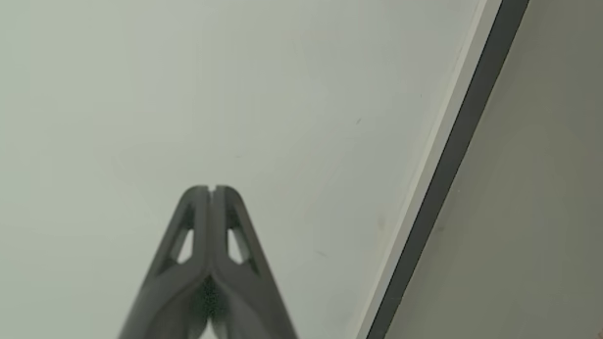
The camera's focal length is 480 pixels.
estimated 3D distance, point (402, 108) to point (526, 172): 19.5 cm
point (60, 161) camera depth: 71.1 cm
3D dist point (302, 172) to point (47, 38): 44.2 cm
